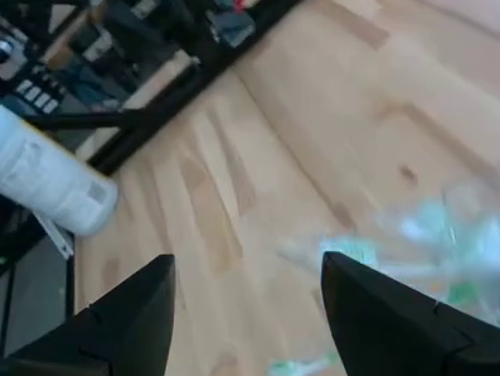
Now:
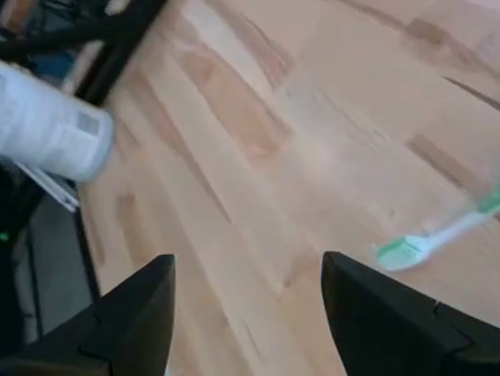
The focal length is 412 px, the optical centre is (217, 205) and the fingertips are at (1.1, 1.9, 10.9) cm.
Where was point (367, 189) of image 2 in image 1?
[279, 318]
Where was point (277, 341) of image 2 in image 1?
out of view
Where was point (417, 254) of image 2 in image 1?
[295, 374]
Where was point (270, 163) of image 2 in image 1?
[223, 273]
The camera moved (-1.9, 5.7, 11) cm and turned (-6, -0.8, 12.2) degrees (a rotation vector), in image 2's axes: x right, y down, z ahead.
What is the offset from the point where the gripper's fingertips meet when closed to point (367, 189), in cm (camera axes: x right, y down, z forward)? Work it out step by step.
Same point in image 1: (279, 318)
Lens distortion: small
Corrected for the turn = (279, 318) rotated by (6, 0.8, -12.2) degrees = (301, 257)
Disparity in y = 257 - 189 = 68 px
Pixels from centre = 257 - 205 = 52 px
Depth = (focal length * move down - pixels from centre * move ahead) / disparity = (412 * 5.7 - 52 * 11) / 68 = (2348.4 - 572) / 68 = 1776.4 / 68 = 26.1 cm
Right of the camera = (x - centre x) * depth / focal length = (367 - 217) * 26.1 / 412 = 9.5 cm
Down from the camera = (y - centre y) * depth / focal length = (189 - 205) * 26.1 / 412 = -1.0 cm
From the fingertips = (right, down, depth) - fingertips = (9.5, -1.0, 26.1) - (1.1, 1.9, 10.9) = (8.4, -2.9, 15.2) cm
Between the fingers? no
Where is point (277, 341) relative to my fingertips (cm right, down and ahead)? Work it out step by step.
Same point in image 1: out of view, so can't triangulate
Depth by eye: about 27.8 cm
Right of the camera = (x - centre x) * depth / focal length = (277 - 217) * 27.8 / 412 = 4.0 cm
Down from the camera = (y - centre y) * depth / focal length = (341 - 205) * 27.8 / 412 = 9.2 cm
From the fingertips = (right, down, depth) - fingertips = (4.0, 9.2, 27.8) - (1.1, 1.9, 10.9) = (2.9, 7.3, 16.9) cm
Between the fingers? no
